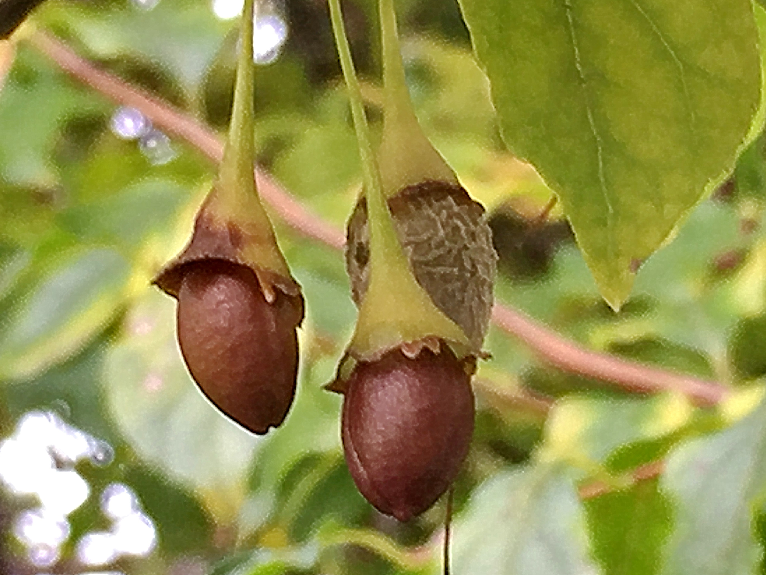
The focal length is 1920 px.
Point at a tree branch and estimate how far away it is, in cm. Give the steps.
Pixel: (334, 236)
Opposite edges: (28, 37), (715, 402)
Size in pixels = sqrt((715 - 28)^2 + (402 - 37)^2) = 778 px
Physical size ≈ 6.5 cm
Distance = focal length * physical size / size in pixels = 1920 * 6.5 / 778 = 16.0 cm
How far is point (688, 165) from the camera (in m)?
0.09
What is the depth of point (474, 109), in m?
0.22
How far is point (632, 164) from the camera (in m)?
0.09
